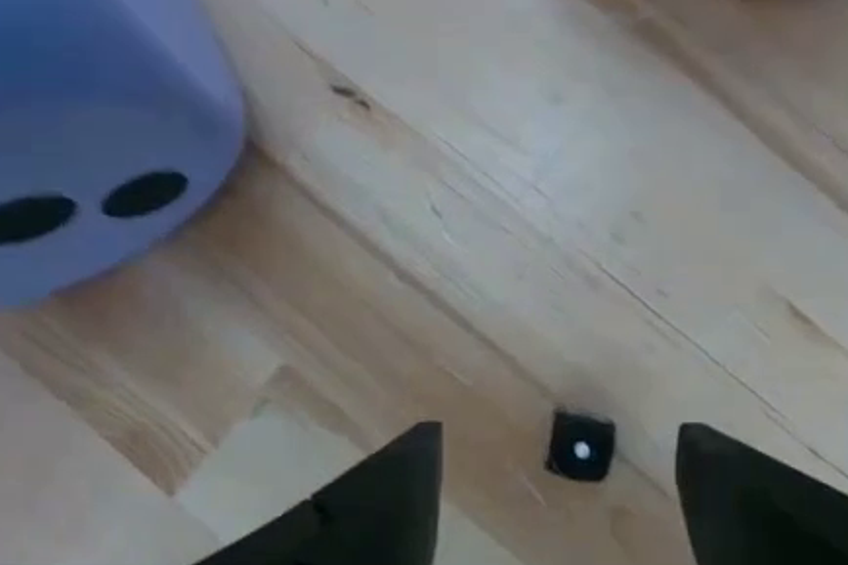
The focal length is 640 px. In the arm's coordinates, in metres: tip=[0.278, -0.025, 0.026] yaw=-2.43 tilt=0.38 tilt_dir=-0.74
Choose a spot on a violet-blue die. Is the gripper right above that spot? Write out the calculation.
Violet-blue die: pixel (12, 143)
Spot straight below the gripper: (555, 425)
Offset right in the picture ≈ -0.081 m
Offset up in the picture ≈ 0.046 m
Picture right, in the arm's axes = (cos(yaw), sin(yaw)) = (cos(-2.43), sin(-2.43)) = (-0.757, -0.653)
Picture up, in the arm's axes = (-sin(yaw), cos(yaw)) = (0.653, -0.757)
Move = offset right × picture right + offset up × picture up = -0.081 × (-0.757, -0.653) + 0.046 × (0.653, -0.757) = (0.091, 0.018) m
New position = tip + move = (0.278, -0.025) + (0.091, 0.018) = (0.369, -0.007) m
Length of the move = √(0.091² + 0.018²) = 0.093 m
Lined up (within 0.02 m)? 0.093 ≥ 0.02, so no
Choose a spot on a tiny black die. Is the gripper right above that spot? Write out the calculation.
Tiny black die: pixel (577, 448)
Spot straight below the gripper: (555, 425)
Offset right in the picture ≈ 0.005 m
Offset up in the picture ≈ -0.005 m
Picture right, in the arm's axes = (cos(yaw), sin(yaw)) = (cos(-2.43), sin(-2.43)) = (-0.757, -0.653)
Picture up, in the arm's axes = (-sin(yaw), cos(yaw)) = (0.653, -0.757)
Move = offset right × picture right + offset up × picture up = 0.005 × (-0.757, -0.653) + (-0.005) × (0.653, -0.757) = (-0.007, 0.001) m
New position = tip + move = (0.278, -0.025) + (-0.007, 0.001) = (0.271, -0.024) m
Length of the move = √((-0.007)² + 0.001²) = 0.007 m
Lined up (within 0.02 m)? 0.007 < 0.02, so yes
